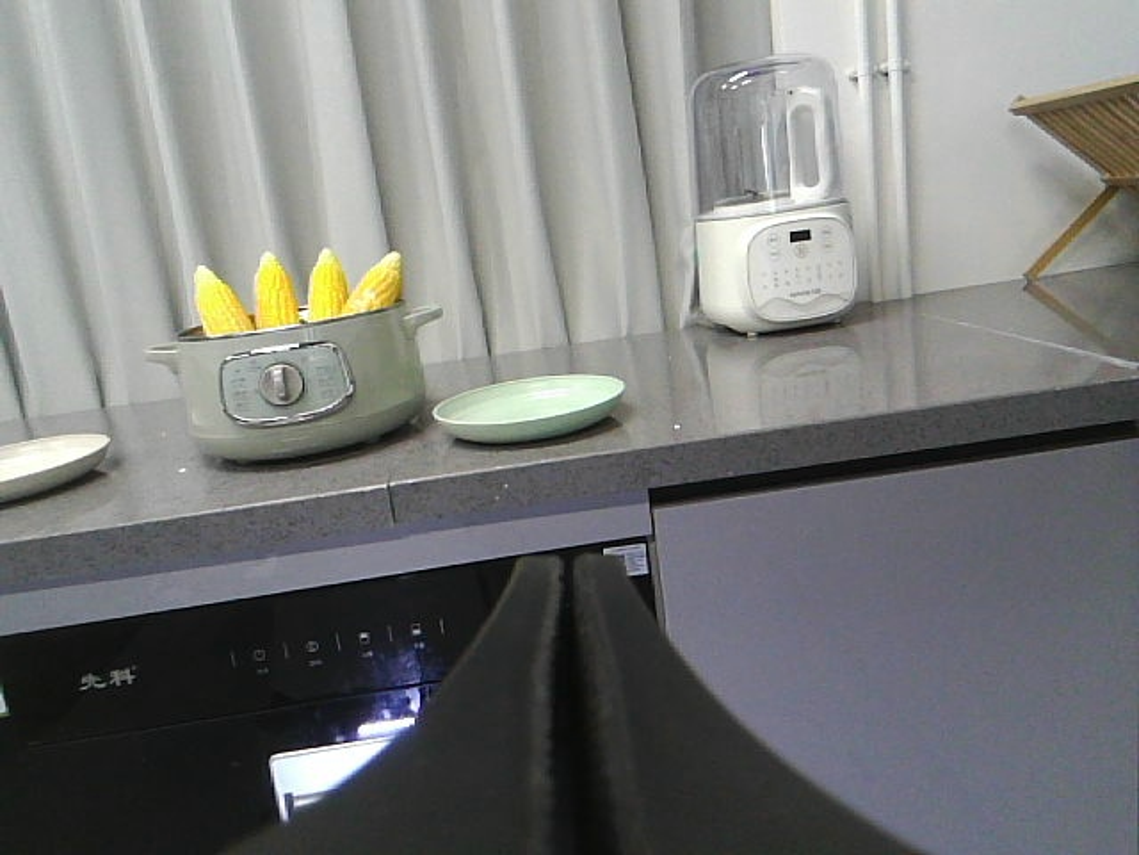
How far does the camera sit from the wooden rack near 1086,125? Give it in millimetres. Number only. 1216
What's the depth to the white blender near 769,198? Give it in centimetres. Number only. 120.5
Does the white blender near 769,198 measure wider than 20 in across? no
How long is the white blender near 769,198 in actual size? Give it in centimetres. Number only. 36.2
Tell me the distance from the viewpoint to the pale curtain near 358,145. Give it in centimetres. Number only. 130.0
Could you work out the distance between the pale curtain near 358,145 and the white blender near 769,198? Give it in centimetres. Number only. 59.8
